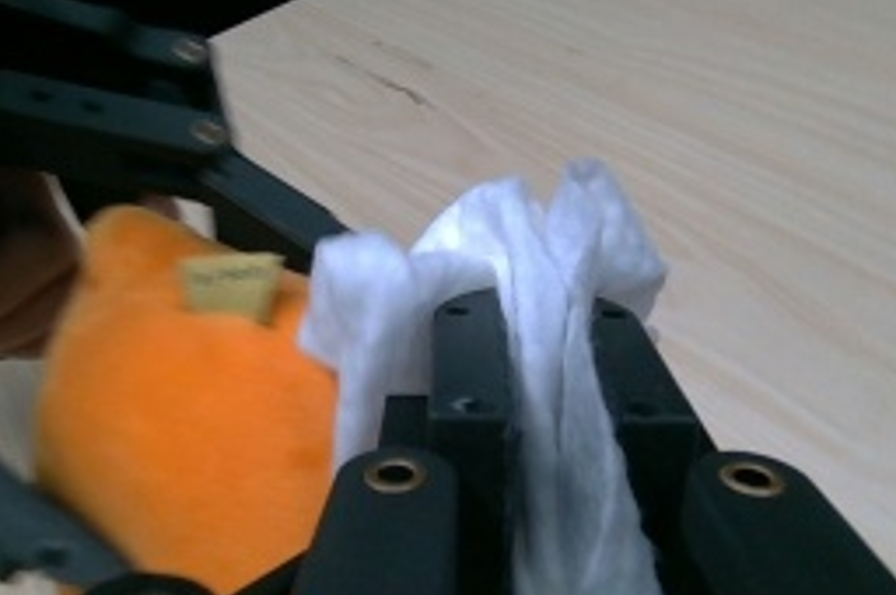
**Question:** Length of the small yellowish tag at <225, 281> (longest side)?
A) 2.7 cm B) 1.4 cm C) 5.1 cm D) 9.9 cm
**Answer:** B)

